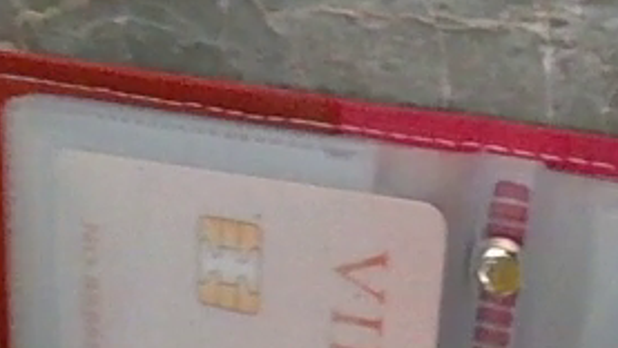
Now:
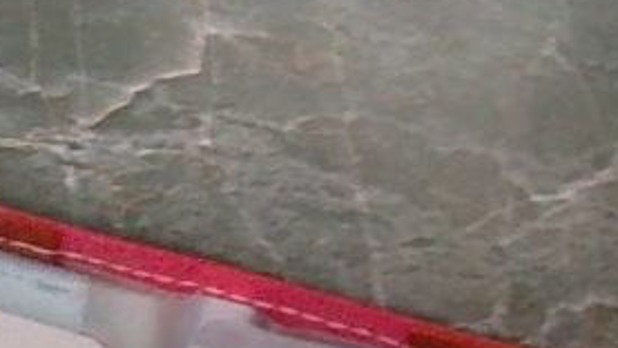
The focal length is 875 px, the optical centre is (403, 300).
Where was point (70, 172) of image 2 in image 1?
[549, 53]
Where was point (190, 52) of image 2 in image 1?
out of view
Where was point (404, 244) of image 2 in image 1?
out of view
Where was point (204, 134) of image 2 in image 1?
out of view
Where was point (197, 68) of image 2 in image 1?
out of view
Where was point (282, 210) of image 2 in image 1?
out of view
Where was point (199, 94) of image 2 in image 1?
out of view
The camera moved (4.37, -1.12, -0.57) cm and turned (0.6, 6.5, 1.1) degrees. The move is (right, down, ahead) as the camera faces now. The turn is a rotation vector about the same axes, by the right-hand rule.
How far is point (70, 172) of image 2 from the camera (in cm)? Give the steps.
Match in image 1: (549, 53)
Lens distortion: small
Corrected for the turn = (549, 53) rotated by (-0.6, -6.5, -1.1) degrees = (444, 64)
Disparity in x = 444 − 70 = 374 px
Pixels from centre = 444 − 403 = 41 px
Depth = (focal length × move right − pixels from centre × move ahead) / disparity = (875 × 4.37 − 41 × (-0.57)) / 374 = (3823.75 − (-23.37)) / 374 = 3847.12 / 374 = 10.3 cm
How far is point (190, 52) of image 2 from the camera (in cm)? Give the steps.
Match in image 1: out of view, so can't triangulate
Estimated depth ≈ 9.4 cm
